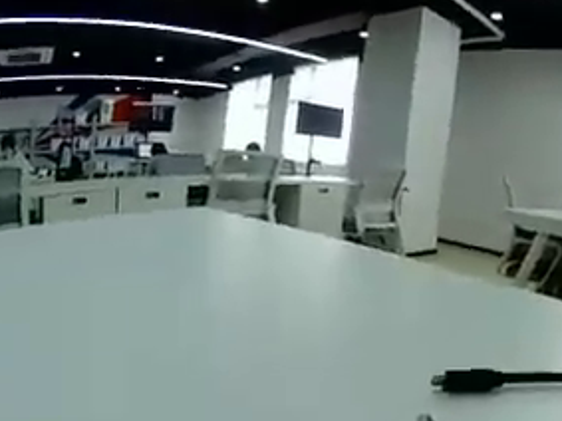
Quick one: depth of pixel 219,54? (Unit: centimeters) 622.7 cm
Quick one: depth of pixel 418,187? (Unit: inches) 156.1 in
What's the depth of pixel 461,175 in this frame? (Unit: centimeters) 481.7 cm
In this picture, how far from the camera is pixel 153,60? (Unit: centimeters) 634.1 cm
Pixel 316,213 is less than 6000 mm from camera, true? yes
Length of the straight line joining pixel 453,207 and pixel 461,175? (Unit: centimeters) 41.7 cm
